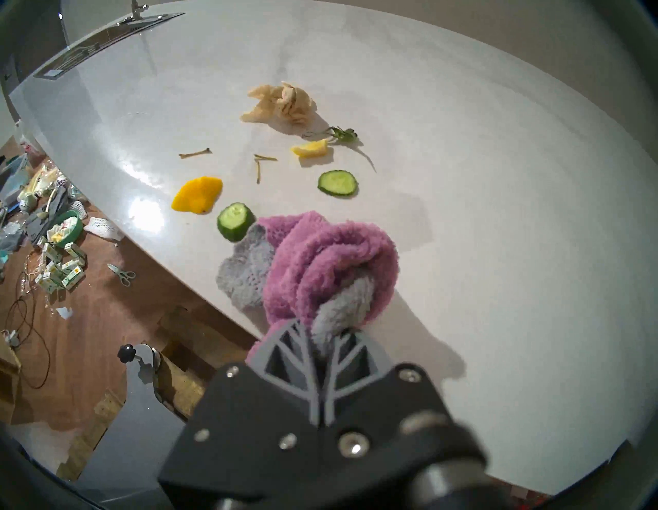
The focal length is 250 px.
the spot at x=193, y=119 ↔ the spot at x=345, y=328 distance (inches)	10.6
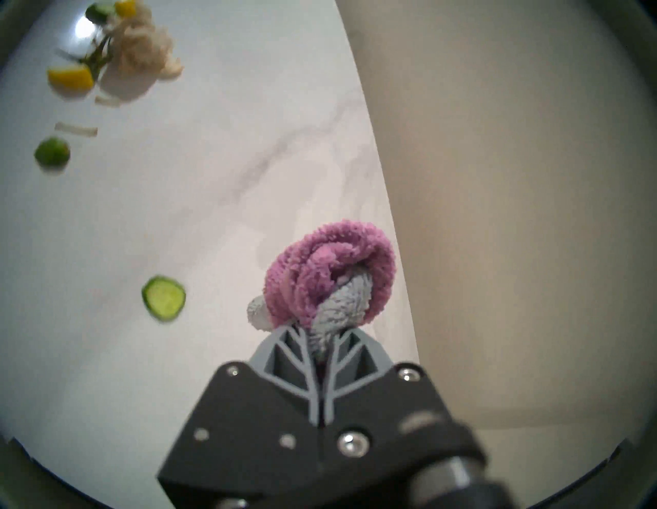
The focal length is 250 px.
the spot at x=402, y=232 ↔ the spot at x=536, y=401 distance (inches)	32.9
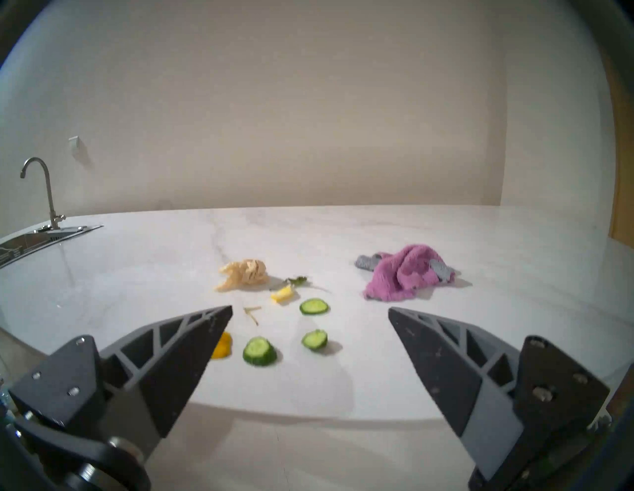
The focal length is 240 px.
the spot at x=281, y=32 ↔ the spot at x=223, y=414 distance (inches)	48.5
